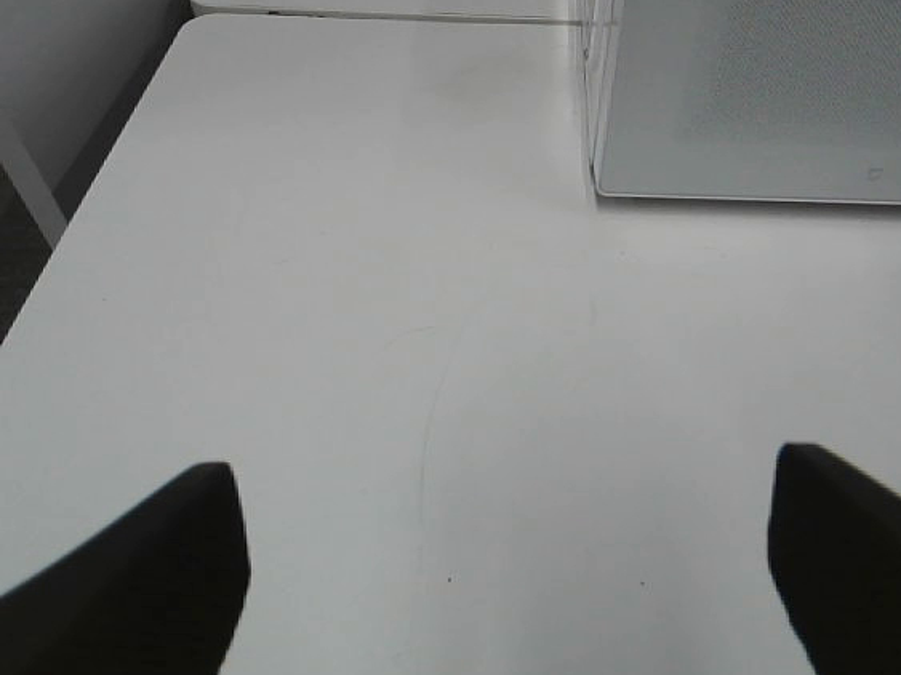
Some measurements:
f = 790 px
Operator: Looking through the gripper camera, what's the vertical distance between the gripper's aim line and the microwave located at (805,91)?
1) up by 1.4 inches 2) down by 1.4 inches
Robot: 1) up by 1.4 inches
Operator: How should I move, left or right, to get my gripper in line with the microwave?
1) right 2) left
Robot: 1) right
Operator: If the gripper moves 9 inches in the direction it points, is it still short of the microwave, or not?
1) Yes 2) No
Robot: 1) Yes
